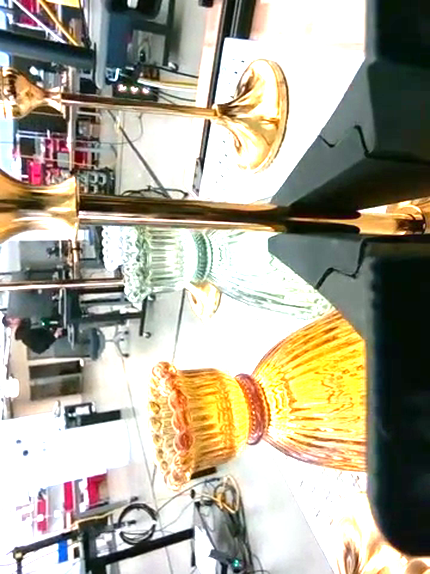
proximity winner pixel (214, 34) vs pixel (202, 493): Pixel (214, 34).
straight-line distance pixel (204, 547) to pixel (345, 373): 120 inches.
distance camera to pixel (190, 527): 126 inches.
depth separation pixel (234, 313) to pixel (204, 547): 94 inches.
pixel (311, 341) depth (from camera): 6 inches.
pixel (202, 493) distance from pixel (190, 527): 16 inches.
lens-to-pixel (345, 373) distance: 5 inches.
